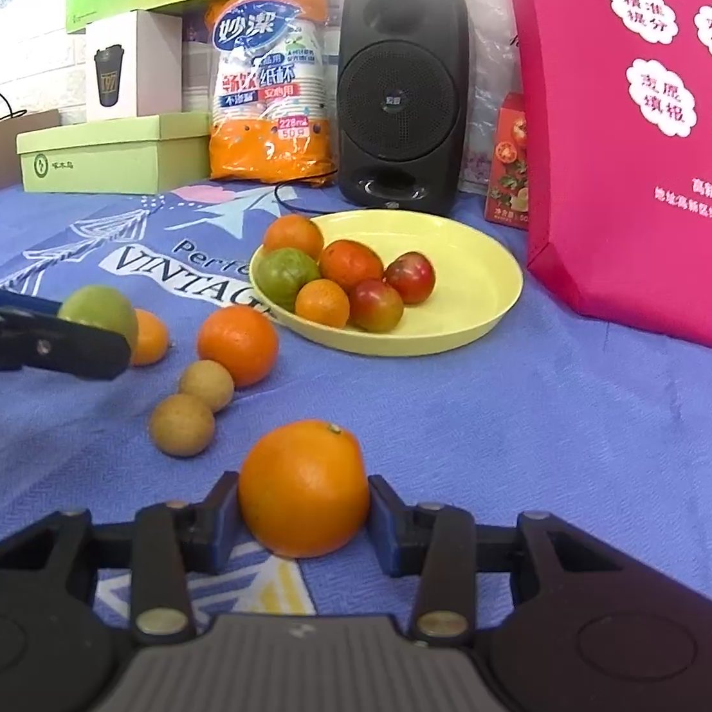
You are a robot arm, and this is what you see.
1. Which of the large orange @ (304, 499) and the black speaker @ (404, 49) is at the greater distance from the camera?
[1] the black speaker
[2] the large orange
1
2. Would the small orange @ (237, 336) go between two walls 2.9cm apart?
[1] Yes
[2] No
2
